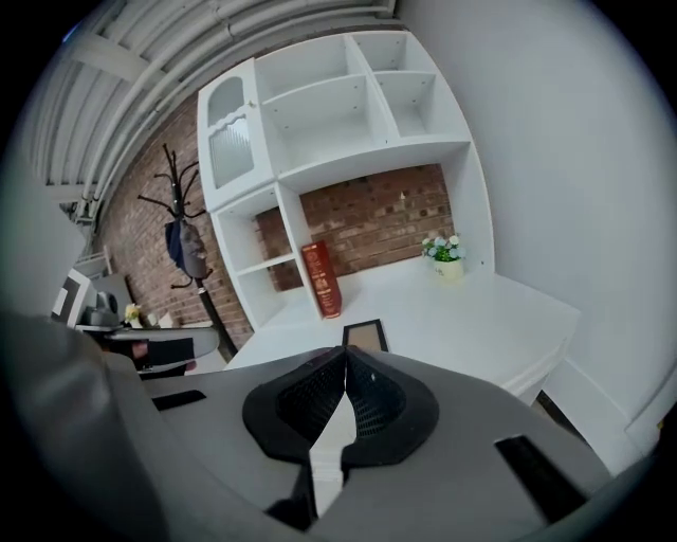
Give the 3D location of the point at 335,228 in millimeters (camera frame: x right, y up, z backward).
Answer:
(-43, 216, -780)

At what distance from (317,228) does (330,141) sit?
426mm

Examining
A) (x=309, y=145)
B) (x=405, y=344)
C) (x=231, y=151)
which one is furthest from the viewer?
(x=309, y=145)

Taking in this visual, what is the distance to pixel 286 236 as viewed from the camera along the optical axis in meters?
0.800

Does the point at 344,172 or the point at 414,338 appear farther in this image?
the point at 344,172

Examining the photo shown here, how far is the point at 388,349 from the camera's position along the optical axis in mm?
343

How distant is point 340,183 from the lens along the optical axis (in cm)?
72.3

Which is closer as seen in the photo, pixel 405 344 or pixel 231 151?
pixel 405 344

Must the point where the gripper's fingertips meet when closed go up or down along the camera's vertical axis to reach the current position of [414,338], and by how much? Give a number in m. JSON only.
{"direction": "down", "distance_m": 0.112}

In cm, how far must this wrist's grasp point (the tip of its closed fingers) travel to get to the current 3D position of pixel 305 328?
47.2

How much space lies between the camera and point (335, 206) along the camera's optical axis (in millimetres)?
753

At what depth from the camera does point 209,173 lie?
1.401 ft

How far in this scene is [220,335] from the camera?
69.5cm

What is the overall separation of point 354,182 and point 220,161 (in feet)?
1.950

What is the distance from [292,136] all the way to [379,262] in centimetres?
77.1

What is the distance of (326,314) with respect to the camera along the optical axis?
56.1cm

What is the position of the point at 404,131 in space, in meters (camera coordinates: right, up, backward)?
(0.287, 0.667, -0.591)

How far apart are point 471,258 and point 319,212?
0.752m

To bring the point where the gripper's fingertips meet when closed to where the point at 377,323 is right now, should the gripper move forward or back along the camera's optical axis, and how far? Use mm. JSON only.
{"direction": "forward", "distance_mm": 334}

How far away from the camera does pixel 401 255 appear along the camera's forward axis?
0.799m

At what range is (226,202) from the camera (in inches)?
18.15

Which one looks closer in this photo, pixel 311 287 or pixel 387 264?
pixel 311 287

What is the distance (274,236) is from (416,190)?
0.774 meters

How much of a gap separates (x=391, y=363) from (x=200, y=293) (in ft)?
3.088

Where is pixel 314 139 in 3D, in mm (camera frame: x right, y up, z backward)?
(-141, 622, -618)

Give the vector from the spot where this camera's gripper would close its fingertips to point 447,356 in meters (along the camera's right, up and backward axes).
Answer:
(0.221, -0.123, -0.166)

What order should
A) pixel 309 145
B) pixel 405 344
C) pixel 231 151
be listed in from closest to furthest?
pixel 405 344 → pixel 231 151 → pixel 309 145
